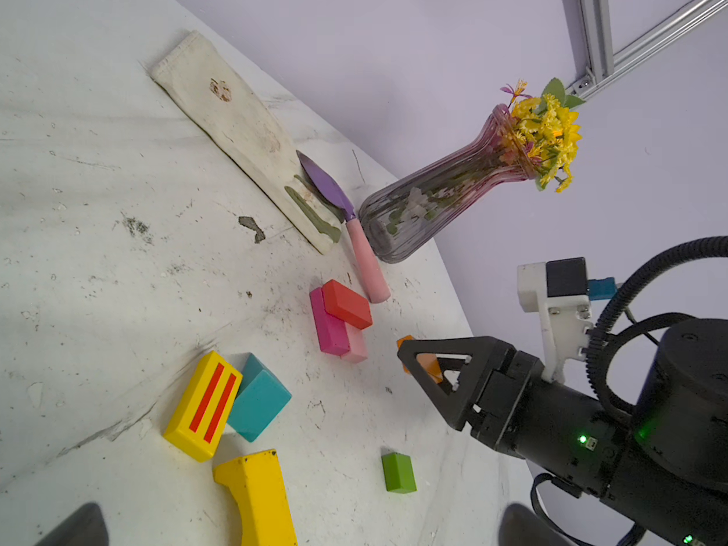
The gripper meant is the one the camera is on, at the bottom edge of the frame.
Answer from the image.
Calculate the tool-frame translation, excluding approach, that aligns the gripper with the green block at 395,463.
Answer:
Aligning the claw with the green block at 395,463 in the gripper's own frame takes 8.6 cm to the right and 19.9 cm down.
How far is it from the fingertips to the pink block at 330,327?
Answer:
The gap between the jaw tips and the pink block at 330,327 is about 28.2 cm.
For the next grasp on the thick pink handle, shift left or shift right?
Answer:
To grasp the thick pink handle, the jaws have to slide right.
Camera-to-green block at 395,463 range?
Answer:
Seen from the camera, the green block at 395,463 lies at a depth of 36.4 cm.
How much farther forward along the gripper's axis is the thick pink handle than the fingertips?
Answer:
The along-axis distance from the fingertips to the thick pink handle works out to 38.3 cm.
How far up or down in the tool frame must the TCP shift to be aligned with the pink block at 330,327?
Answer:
The TCP, moving up or down in the end effector's frame to center on the pink block at 330,327, needs to go 9.9 cm down.
